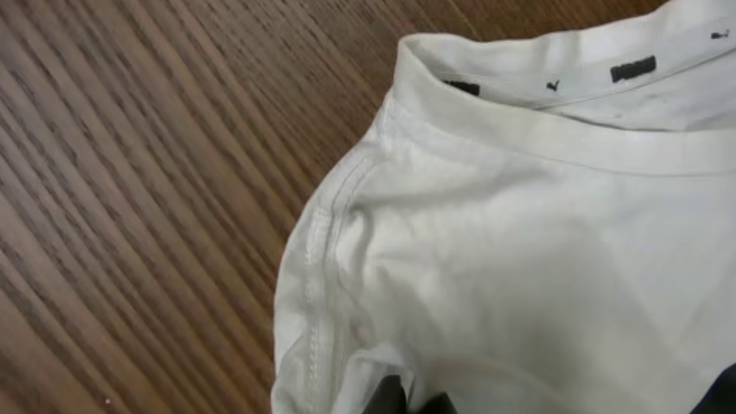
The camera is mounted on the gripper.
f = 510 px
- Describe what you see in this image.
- A slightly crumpled white top with dark marks printed inside its collar lies on a brown wood-grain surface, with dark gripper tips at the bottom edge.
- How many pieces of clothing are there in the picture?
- There is one piece of clothing.
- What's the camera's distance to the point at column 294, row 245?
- 157 mm
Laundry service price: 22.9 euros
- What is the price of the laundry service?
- 22.9 euros
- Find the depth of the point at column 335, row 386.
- 160 mm
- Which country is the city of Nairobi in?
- Nairobi is in Kenya.
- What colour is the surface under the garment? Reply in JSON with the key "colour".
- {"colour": "brown"}
